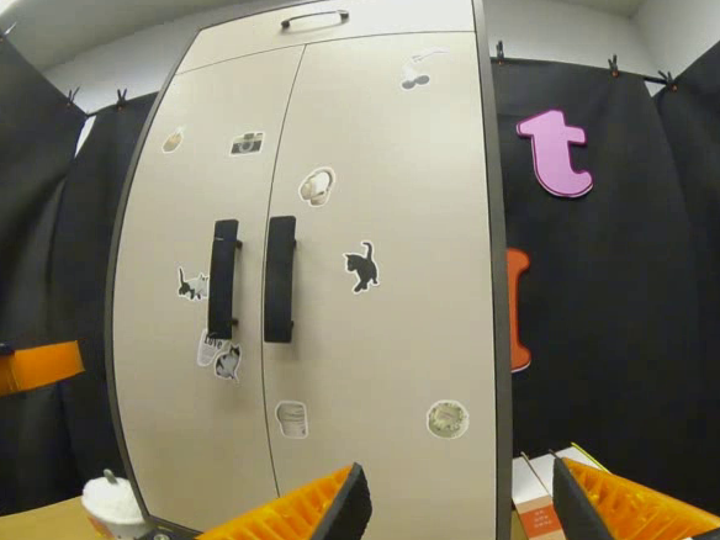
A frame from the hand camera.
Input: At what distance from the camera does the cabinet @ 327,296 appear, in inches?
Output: ~16.9 in
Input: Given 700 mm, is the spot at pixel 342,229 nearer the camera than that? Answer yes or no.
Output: yes
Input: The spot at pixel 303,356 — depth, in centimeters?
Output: ~42.5 cm
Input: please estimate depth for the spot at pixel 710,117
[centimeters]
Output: ~63.7 cm
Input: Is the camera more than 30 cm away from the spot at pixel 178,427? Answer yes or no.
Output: yes
